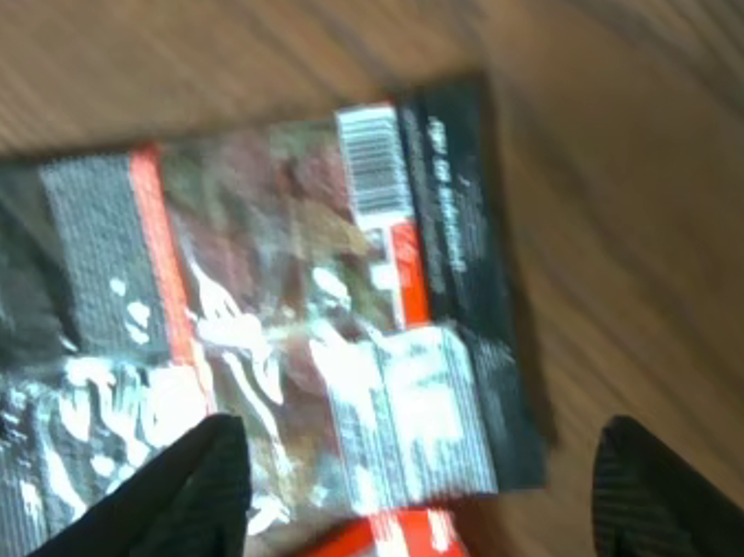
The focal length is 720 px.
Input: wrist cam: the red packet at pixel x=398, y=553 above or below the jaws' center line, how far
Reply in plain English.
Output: Estimate: 10.1 cm down.
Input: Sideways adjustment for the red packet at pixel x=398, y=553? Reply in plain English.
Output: Estimate: 0.4 cm left.
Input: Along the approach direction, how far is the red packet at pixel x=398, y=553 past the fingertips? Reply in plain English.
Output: 6.2 cm along the approach axis.
